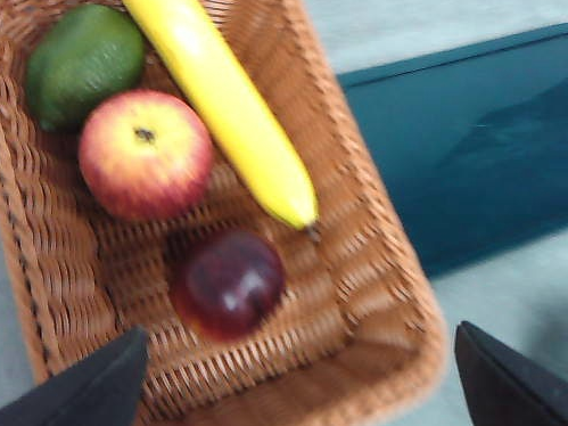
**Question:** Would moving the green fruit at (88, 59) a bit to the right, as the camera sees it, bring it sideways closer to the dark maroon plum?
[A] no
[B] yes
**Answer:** [B] yes

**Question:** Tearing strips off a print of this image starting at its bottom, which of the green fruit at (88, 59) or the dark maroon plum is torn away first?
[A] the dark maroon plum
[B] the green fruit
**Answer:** [A] the dark maroon plum

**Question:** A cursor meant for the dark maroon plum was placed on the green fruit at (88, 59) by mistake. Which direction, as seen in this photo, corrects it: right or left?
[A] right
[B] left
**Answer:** [A] right

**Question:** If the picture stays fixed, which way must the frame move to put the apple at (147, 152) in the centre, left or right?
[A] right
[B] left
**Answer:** [B] left

